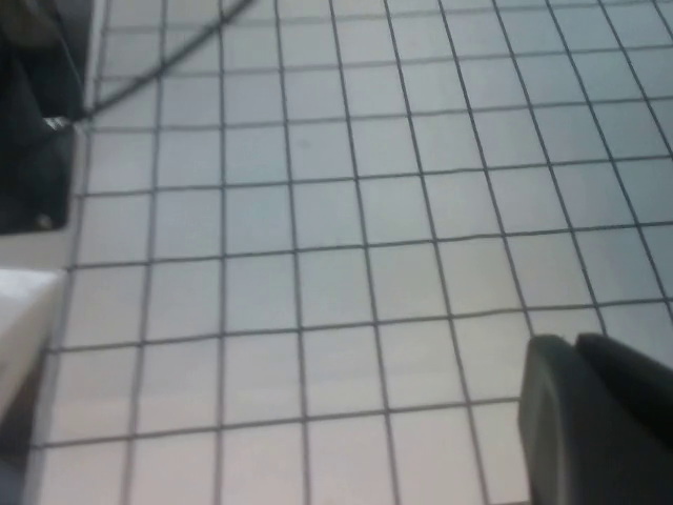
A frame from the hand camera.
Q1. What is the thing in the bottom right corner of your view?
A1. It is a dark, blurry part that looks like the end of my gripper.

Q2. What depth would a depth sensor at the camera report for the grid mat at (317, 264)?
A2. 15.9 inches

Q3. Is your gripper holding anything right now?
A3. Nothing that can be seen.

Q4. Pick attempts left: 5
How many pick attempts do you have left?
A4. 5 pick attempts

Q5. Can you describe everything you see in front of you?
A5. Most of my view is a pale surface marked with a grid of dark lines. A dark, blurry shape that looks like part of my gripper is in the bottom right corner. Along the left side there are dark, blurry shapes, a dark cable-like strip near the top and a whitish object lower down.

